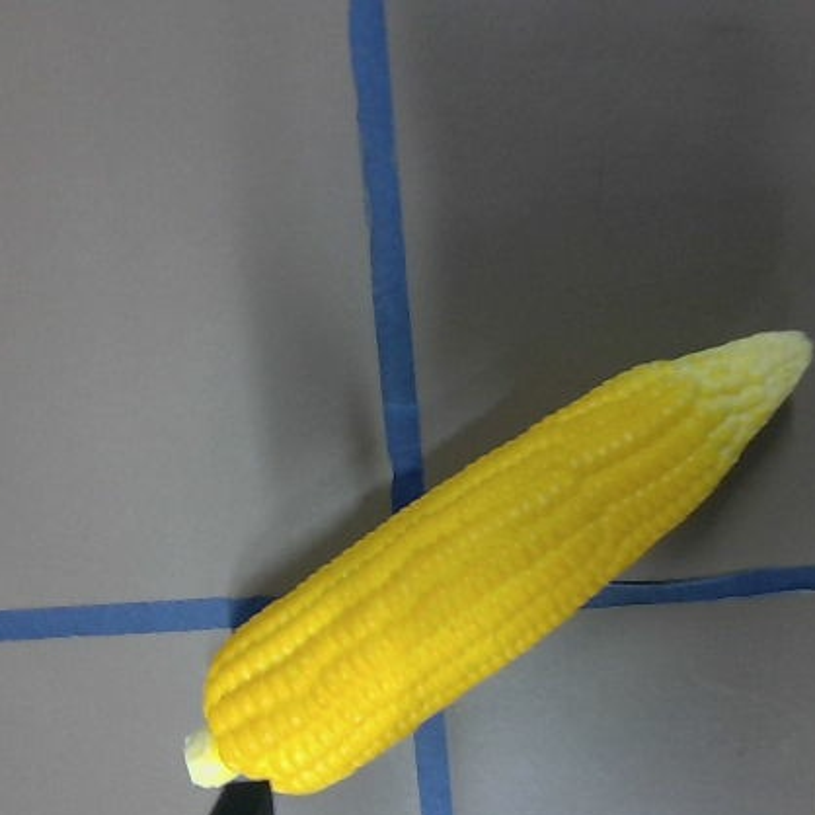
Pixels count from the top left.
> Relative to my fingertips, how far to the side is the corn located at [496, 556]? Tell me briefly.
I'd say 7mm to the left.
> If we only count the gripper's forward direction, how far is the corn located at [496, 556] from the fingertips? Tell me briefly.
Something like 65mm.
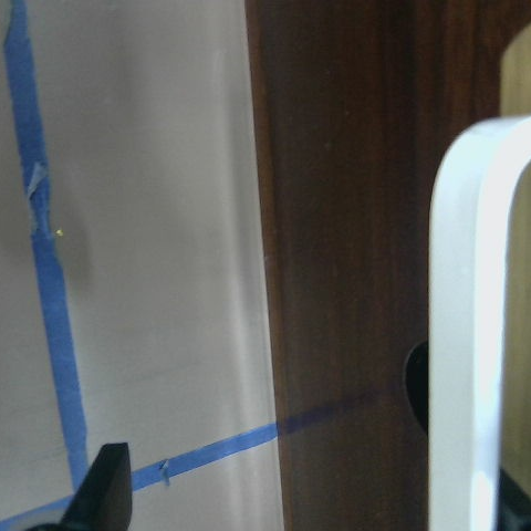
> Relative to my fingertips, how far to the side is the white handle located at [481, 166]? Tell me briefly.
I'd say 36mm to the right.
